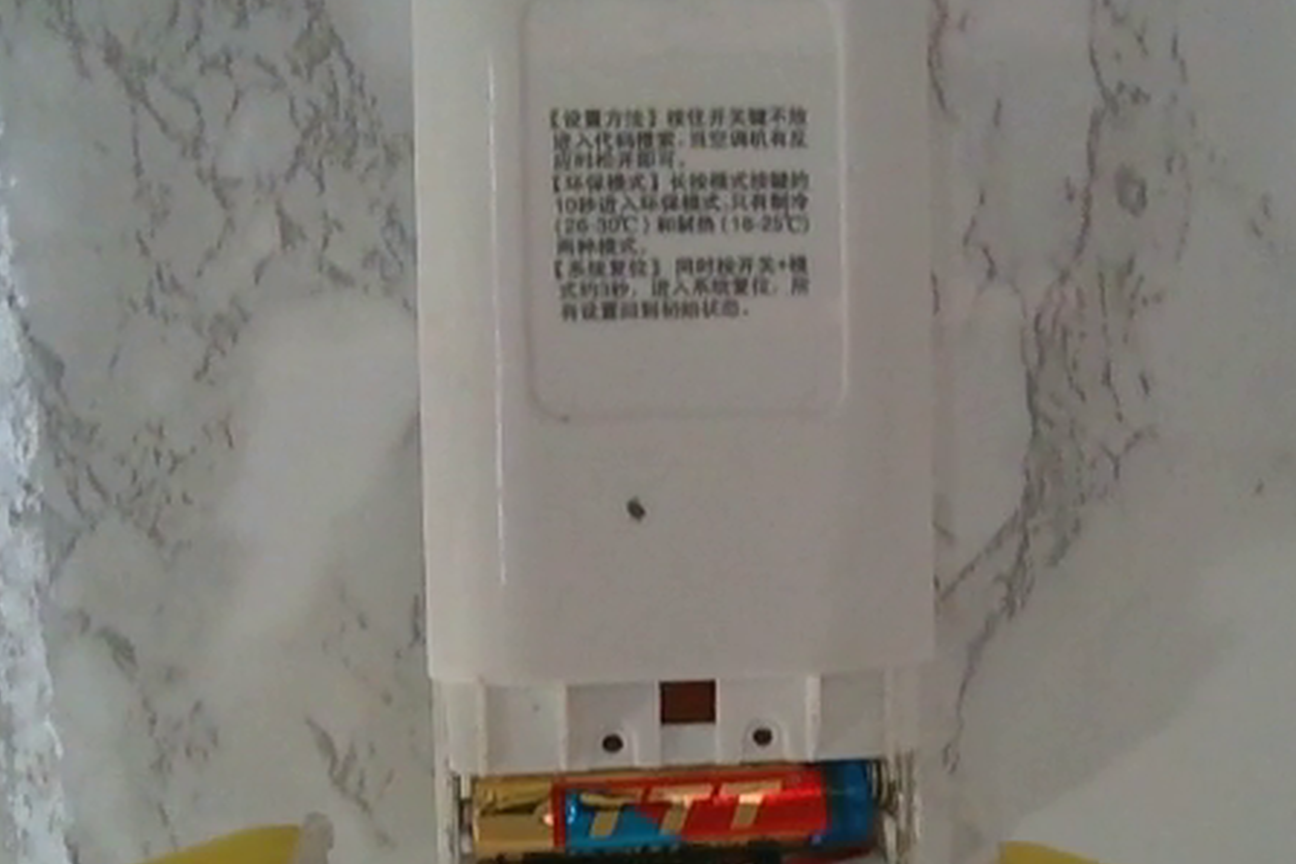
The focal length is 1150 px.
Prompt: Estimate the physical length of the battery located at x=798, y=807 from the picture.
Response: about 1.7 in

